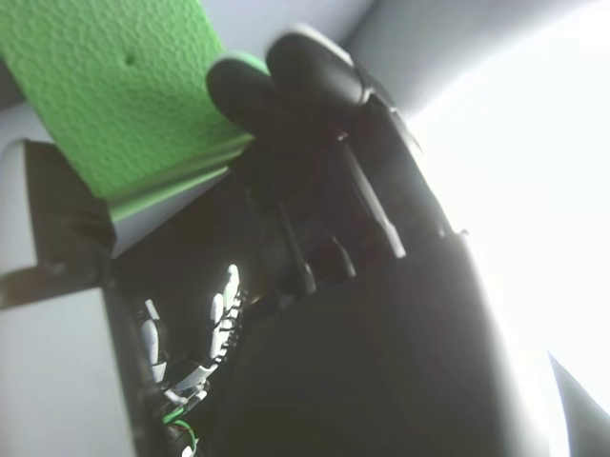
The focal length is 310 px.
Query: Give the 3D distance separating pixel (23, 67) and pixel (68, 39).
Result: 1.6 centimetres
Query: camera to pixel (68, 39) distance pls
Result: 9.7 centimetres
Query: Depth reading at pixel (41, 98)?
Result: 9.4 centimetres
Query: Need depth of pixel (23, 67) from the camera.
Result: 9.0 centimetres
